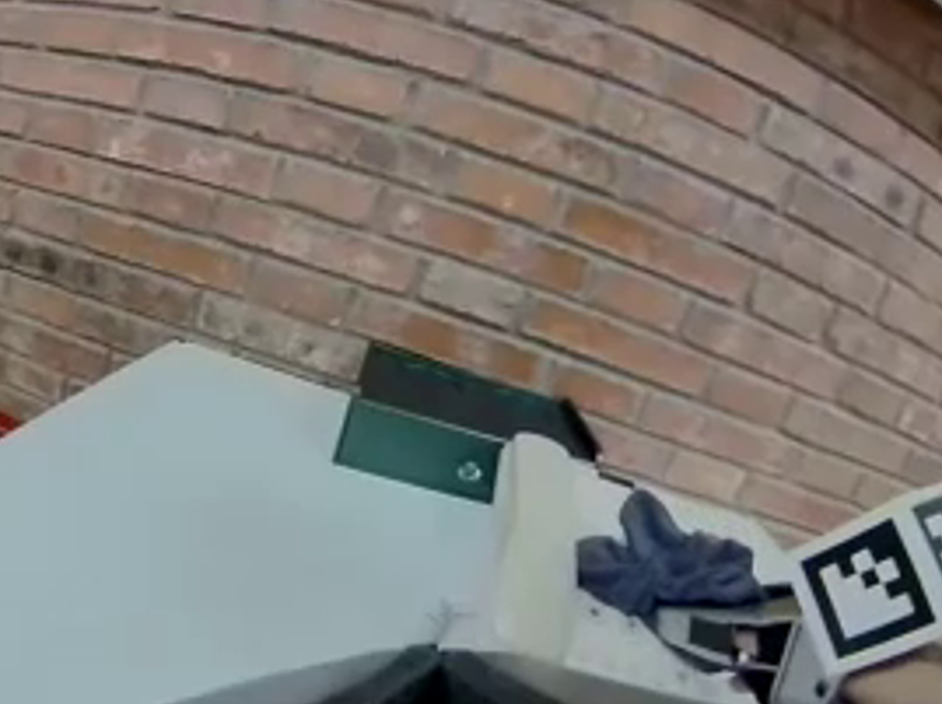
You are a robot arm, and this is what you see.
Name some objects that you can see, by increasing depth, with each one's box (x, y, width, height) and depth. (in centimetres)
1. blue-grey cloth: [578, 490, 189, 130]; 33.3 cm
2. dark green box: [333, 343, 266, 158]; 46.6 cm

